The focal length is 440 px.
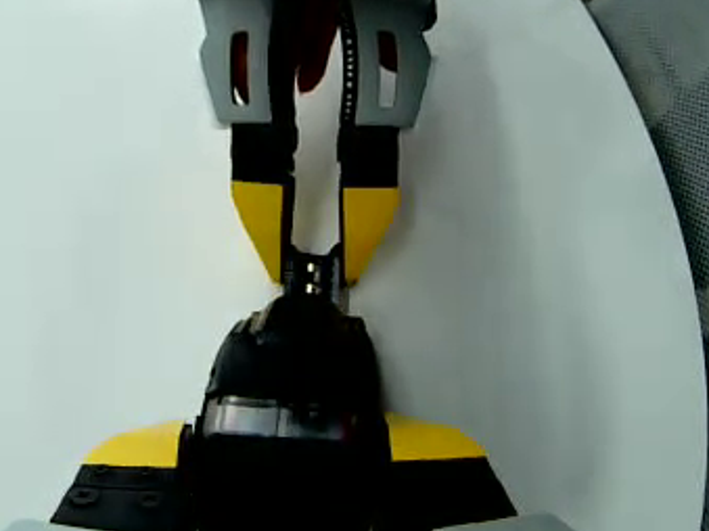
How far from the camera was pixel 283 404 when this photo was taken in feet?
0.308

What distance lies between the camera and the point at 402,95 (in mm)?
147

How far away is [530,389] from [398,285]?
76 mm

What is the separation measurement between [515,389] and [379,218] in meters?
0.095

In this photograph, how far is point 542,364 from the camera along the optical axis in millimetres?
182

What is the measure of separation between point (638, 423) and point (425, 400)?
11.1 cm

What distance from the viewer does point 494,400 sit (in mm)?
176

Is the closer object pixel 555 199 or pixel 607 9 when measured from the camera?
pixel 555 199

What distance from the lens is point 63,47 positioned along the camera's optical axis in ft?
0.782

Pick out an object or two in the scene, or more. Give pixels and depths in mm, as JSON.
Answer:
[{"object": "case", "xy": [285, 408], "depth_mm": 93}]

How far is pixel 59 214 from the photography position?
0.633ft

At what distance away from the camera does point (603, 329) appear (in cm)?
18.9

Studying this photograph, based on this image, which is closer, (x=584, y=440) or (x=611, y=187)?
(x=584, y=440)

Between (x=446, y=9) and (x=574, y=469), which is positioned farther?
(x=446, y=9)

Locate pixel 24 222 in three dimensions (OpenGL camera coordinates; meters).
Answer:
(-0.176, 0.017, -0.190)

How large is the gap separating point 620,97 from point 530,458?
22.9cm

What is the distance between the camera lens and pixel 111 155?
207 mm

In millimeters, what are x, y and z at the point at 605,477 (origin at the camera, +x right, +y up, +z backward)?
(117, -101, -164)
